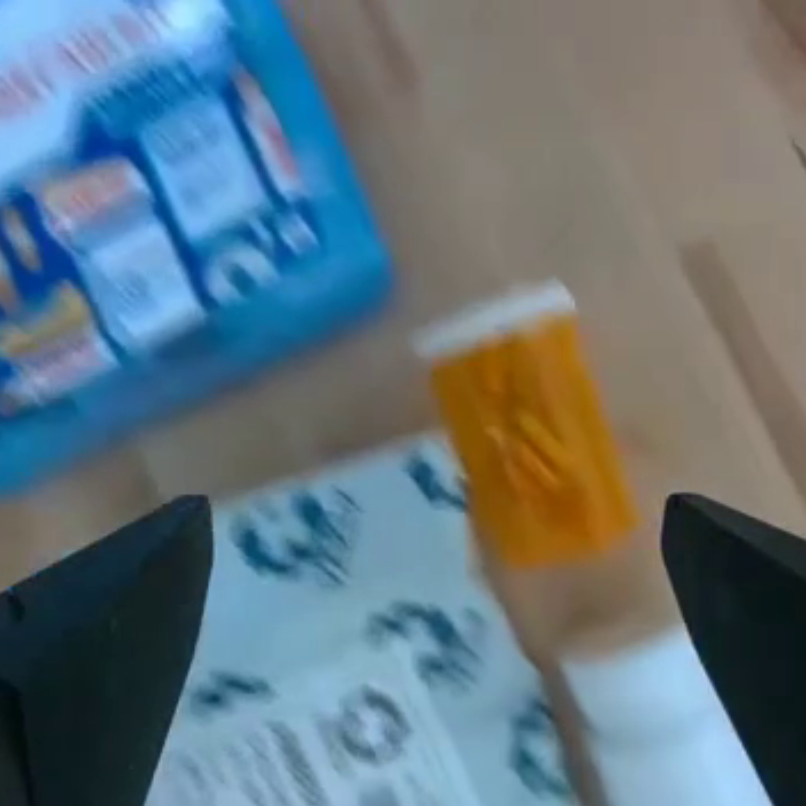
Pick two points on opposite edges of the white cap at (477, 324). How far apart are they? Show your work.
Physical span ~ 4.0 cm
Opposite edges: (416, 347), (566, 293)
Span in pixels = sqrt((566 - 416)**2 + (347 - 293)**2) = 159 px
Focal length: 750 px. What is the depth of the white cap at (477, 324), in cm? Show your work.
Depth = focal length * physical span / span in pixels = 750 * 4.0 / 159 = 18.9 cm
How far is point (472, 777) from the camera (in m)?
0.19
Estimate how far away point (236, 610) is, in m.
0.19
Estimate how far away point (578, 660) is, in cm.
19.2
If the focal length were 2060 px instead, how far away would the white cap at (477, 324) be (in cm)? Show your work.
Depth = focal length * physical span / span in pixels = 2060 * 4.0 / 159 = 51.8 cm
